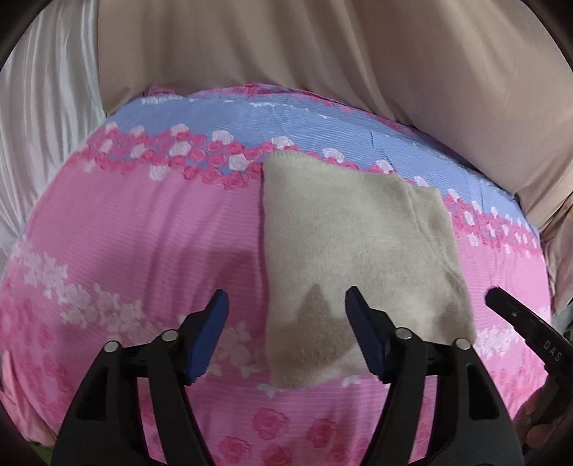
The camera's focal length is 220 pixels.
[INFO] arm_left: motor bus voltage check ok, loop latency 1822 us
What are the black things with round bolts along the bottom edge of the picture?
They are robotic gripper fingers.
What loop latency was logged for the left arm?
1822 us
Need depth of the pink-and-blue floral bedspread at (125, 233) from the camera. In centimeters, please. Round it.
It's roughly 24 cm from the lens.
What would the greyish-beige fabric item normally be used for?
Wearing as clothing
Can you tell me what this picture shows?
Black robotic grippers are poised over a greyish-beige piece of clothing lying on a pink and blue floral cloth.
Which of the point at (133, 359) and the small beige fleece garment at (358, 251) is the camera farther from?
It's the small beige fleece garment at (358, 251).
